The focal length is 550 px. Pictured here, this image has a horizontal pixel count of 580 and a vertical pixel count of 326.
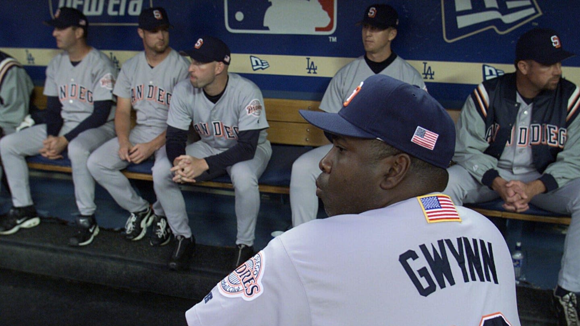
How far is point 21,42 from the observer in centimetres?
413

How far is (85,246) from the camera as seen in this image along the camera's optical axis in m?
3.22

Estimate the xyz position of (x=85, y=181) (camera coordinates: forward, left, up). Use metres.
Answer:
(3.28, 1.22, -0.11)

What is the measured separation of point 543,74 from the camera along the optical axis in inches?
102

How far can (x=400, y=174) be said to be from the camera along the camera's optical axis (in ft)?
3.39

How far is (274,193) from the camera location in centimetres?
351

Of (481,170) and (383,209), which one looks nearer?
(383,209)

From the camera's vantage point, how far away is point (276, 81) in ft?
11.5

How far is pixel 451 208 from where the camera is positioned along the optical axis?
3.27ft

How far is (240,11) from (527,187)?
79.0 inches

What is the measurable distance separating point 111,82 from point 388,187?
9.51ft

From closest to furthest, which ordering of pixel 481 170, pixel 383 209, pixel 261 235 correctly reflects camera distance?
pixel 383 209 < pixel 481 170 < pixel 261 235

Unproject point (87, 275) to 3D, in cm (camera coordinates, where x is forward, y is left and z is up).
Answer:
(312, 115, -64)

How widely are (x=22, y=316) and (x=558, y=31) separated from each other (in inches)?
123

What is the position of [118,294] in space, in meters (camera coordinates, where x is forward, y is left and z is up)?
(2.97, 0.93, -0.71)

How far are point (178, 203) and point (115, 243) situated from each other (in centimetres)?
53

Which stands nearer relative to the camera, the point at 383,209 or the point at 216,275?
the point at 383,209

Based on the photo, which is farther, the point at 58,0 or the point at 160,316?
the point at 58,0

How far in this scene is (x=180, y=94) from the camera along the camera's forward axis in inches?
123

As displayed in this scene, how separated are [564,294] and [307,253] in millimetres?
1914

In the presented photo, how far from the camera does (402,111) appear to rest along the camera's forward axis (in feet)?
3.29

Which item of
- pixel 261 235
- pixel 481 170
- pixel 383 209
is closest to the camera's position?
pixel 383 209

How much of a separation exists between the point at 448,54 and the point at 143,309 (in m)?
2.17
